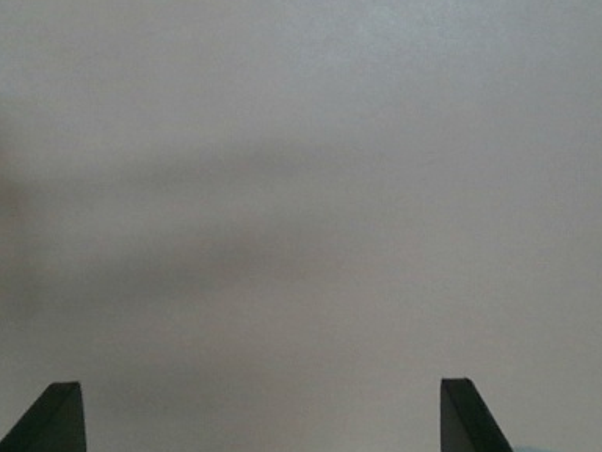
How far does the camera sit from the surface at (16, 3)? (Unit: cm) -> 54.1 centimeters
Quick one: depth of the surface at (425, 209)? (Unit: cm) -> 58.2 centimeters
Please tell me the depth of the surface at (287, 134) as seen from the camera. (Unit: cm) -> 56.7 centimeters
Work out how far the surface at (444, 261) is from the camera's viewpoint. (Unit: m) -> 0.594 meters
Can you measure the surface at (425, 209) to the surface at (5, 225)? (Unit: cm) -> 40.9 centimeters
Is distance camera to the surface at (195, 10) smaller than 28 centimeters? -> no
